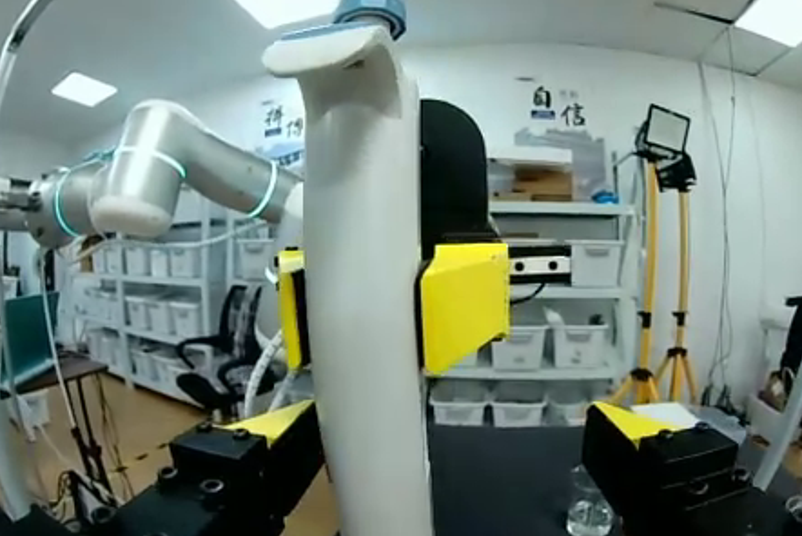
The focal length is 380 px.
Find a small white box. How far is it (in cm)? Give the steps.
Pixel: (596, 257)
Edge pixels: (596, 240), (596, 286)
Apparent size = 286 - 240 = 46 px
Real size ≈ 22.8 cm
Distance = focal length * real size / apparent size = 380 * 22.8 / 46 = 188.3 cm
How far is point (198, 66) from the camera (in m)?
2.28
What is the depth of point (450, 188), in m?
0.18
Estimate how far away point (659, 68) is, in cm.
221.8
